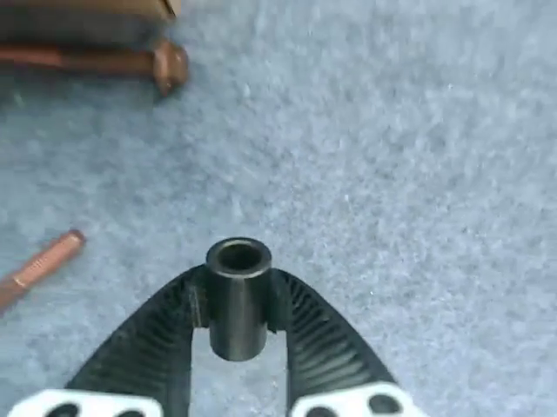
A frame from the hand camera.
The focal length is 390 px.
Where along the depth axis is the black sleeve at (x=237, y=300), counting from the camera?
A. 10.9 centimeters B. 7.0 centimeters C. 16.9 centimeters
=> A
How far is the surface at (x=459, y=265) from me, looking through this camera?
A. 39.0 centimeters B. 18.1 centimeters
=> B
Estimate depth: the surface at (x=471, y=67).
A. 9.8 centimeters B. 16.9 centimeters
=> B
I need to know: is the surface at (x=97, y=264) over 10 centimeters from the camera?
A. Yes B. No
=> A
